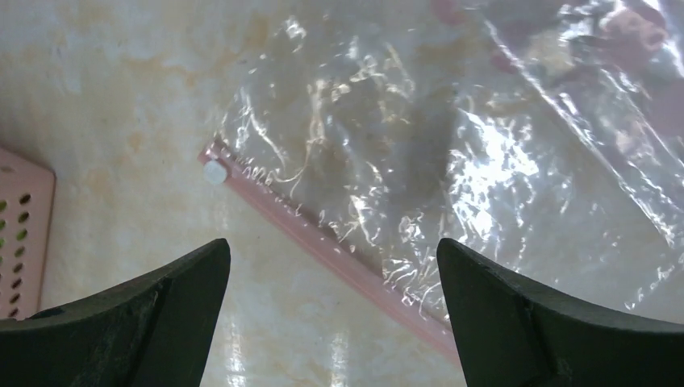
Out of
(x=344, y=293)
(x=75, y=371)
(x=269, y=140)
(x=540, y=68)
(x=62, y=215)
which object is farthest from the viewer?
(x=62, y=215)

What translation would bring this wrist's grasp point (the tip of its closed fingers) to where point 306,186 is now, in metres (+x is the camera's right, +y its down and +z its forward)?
(-0.019, -0.026, 0.071)

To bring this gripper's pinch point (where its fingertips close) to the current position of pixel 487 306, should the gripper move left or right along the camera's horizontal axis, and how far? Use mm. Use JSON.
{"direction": "right", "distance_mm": 46}

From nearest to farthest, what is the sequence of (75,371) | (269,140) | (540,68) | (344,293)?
(75,371)
(540,68)
(269,140)
(344,293)

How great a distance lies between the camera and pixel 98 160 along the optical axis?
243 mm

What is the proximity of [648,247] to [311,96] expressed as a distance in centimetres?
20.8

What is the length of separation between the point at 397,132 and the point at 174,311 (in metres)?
0.147

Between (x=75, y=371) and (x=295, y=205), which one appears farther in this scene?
(x=295, y=205)

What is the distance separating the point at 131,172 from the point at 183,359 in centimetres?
18.2

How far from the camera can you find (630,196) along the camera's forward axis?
18.7cm

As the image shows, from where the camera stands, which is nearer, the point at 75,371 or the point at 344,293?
the point at 75,371

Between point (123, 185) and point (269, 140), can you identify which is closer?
point (269, 140)

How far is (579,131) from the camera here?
0.599 ft

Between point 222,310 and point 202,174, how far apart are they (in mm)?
103

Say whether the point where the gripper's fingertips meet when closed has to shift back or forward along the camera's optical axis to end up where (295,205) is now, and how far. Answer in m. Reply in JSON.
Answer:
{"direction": "forward", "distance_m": 0.076}

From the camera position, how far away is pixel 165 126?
0.226 metres

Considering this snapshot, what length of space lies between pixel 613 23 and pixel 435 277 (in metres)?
0.163

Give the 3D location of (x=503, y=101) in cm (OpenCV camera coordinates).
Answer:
(8.6, -5.0, 18.5)

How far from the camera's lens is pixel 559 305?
78 millimetres

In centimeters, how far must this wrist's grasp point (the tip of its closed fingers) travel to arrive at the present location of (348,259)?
8.2

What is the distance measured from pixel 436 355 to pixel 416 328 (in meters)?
0.024

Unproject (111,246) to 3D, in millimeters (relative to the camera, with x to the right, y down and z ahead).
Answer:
(-175, 38, 262)

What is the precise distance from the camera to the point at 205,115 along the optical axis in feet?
0.718

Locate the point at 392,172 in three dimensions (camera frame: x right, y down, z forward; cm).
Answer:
(3.0, -1.4, 20.7)

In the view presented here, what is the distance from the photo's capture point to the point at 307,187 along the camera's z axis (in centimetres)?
22.0

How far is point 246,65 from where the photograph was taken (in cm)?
20.5

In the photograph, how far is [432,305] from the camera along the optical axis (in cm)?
22.6
